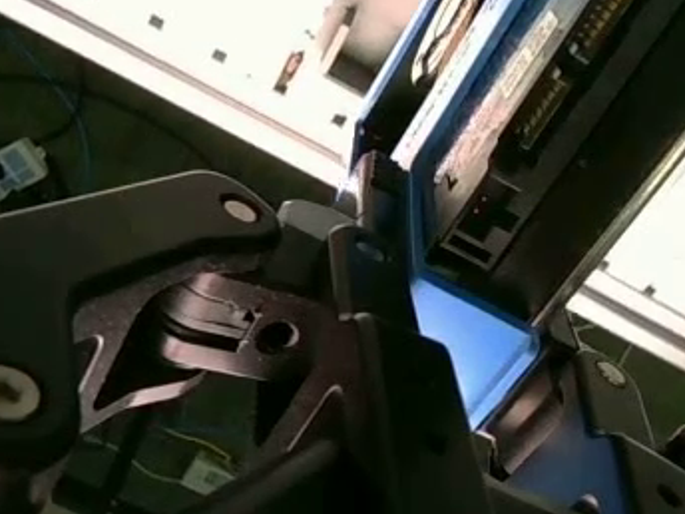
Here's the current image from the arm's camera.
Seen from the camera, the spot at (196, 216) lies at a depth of 104 millimetres.
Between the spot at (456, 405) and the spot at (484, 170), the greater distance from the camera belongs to the spot at (484, 170).
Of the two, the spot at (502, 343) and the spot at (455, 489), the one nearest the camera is the spot at (455, 489).
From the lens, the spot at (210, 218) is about 105 millimetres away.
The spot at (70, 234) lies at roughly 91 millimetres from the camera.
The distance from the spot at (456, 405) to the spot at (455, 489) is 14 millimetres.
